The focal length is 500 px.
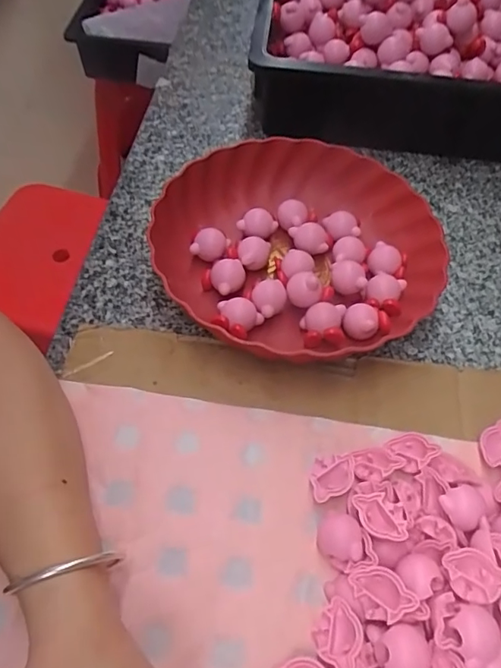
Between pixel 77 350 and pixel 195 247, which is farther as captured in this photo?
pixel 195 247

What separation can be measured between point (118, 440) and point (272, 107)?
384mm

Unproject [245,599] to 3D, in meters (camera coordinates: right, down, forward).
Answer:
(-0.003, 0.160, 0.304)

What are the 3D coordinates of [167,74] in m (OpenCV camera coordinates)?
(-0.101, -0.315, 0.612)

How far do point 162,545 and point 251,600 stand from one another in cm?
6.4

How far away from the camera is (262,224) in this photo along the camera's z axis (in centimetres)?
45.2

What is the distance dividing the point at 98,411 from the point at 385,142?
419mm

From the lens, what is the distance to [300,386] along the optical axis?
0.390 metres

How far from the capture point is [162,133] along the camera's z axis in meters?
0.542

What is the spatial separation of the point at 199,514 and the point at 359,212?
1.039 feet

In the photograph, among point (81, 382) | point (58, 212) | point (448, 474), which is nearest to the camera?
point (448, 474)

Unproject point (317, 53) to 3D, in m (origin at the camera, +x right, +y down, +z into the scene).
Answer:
(0.069, -0.289, 0.520)

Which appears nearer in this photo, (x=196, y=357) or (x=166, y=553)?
(x=166, y=553)

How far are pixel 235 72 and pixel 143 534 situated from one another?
54.1 cm

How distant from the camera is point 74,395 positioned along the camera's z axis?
0.369 m

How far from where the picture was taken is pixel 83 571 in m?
0.255

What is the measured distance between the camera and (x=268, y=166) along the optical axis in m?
0.496

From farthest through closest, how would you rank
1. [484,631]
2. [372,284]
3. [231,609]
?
[372,284] > [231,609] > [484,631]

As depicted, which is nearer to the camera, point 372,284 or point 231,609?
point 231,609

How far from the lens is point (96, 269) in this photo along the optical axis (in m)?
0.439

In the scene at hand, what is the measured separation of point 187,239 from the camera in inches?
17.31

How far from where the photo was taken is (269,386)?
386 mm

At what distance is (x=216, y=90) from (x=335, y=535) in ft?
1.698
